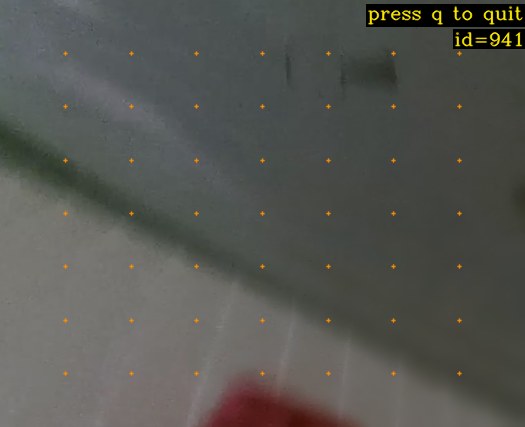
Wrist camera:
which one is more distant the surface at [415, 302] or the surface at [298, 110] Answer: the surface at [415, 302]
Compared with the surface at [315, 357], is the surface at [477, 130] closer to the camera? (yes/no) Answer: yes
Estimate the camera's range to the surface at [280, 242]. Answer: 286 mm
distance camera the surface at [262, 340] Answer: 311 mm
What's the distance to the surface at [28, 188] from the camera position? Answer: 324 mm
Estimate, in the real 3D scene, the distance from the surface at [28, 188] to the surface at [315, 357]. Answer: 221 mm
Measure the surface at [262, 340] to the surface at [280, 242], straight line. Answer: 67 mm
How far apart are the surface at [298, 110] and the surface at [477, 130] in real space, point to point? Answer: 81 mm
